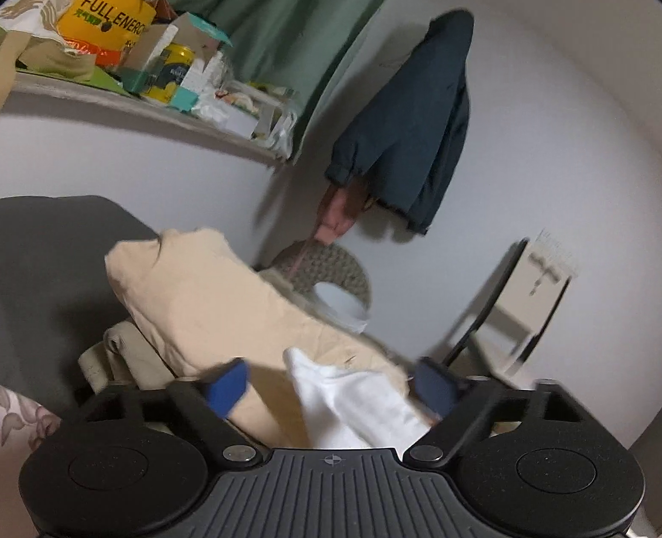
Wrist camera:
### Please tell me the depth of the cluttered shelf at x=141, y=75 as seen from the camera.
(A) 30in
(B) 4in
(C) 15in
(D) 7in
C

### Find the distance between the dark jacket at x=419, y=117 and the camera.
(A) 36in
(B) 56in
A

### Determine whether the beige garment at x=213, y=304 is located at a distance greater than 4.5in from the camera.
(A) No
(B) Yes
B

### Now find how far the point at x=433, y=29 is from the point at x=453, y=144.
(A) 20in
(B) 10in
A

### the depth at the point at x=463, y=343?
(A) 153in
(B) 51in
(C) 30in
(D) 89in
B

